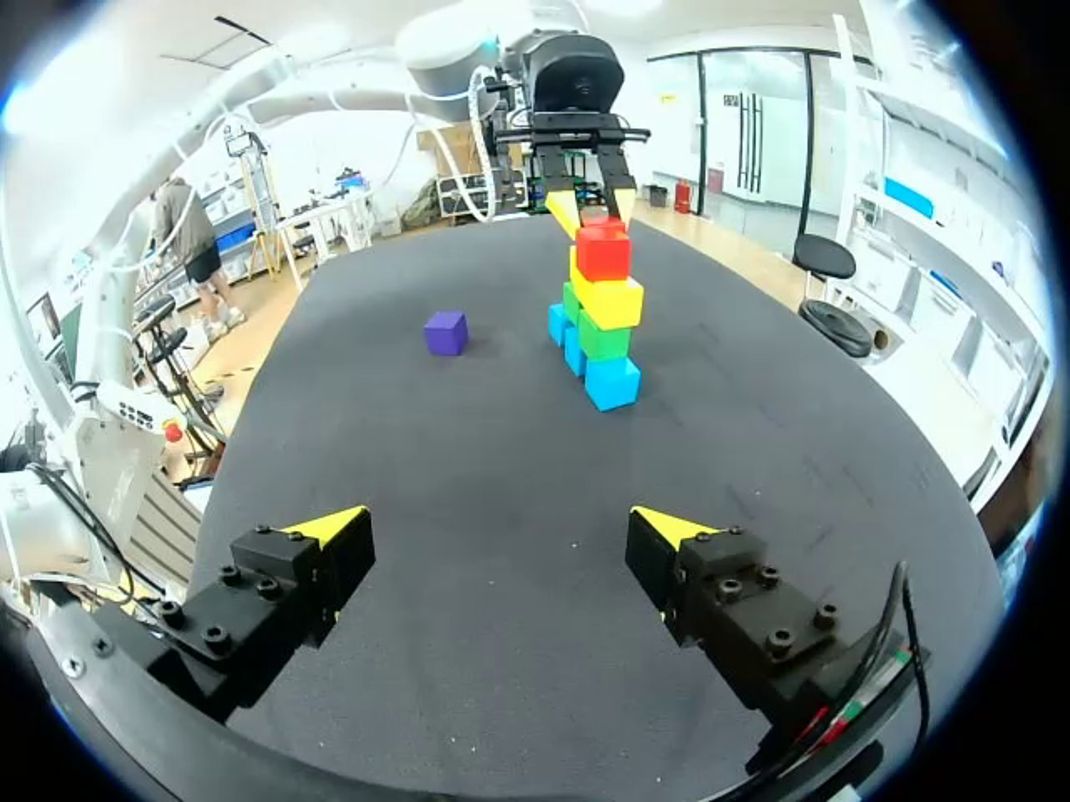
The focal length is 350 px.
nearer the camera, the green cube near <599, 343> or the purple cube near <447, 326>: the green cube
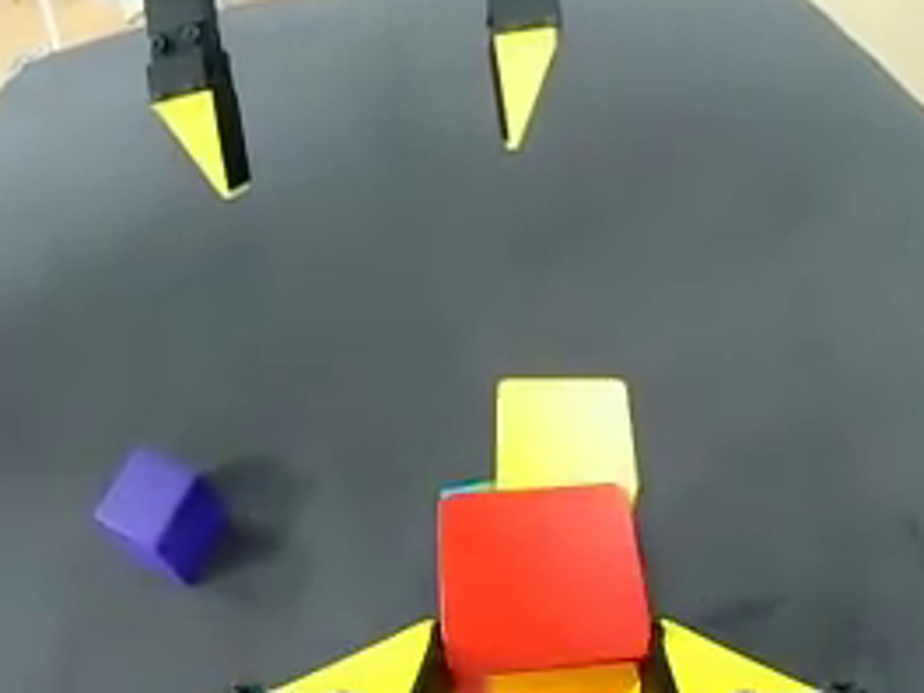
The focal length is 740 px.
nearer the camera, the purple cube near <166, 512> or the red cube near <537, 561>: the red cube
